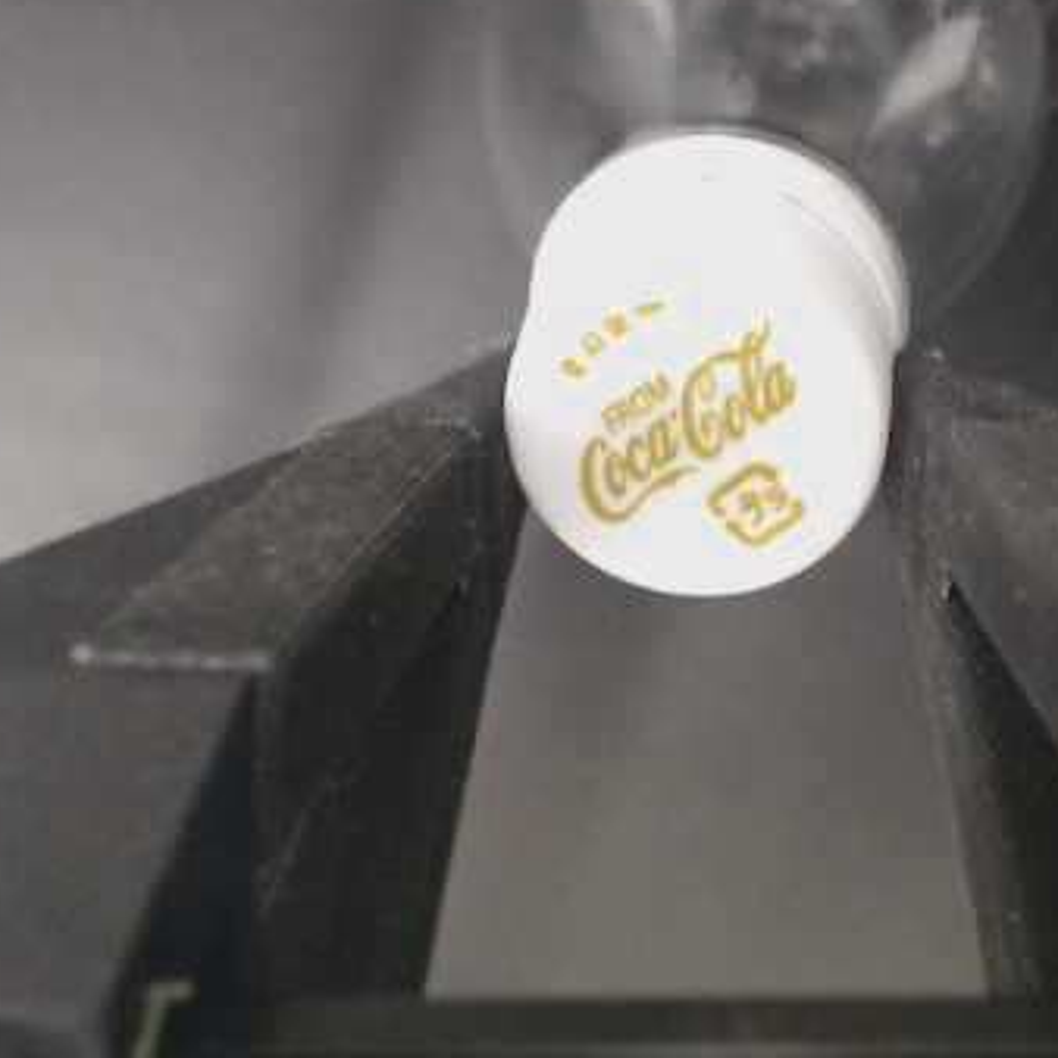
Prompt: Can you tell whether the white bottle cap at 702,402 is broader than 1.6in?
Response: no

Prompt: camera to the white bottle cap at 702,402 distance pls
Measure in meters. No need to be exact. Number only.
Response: 0.14

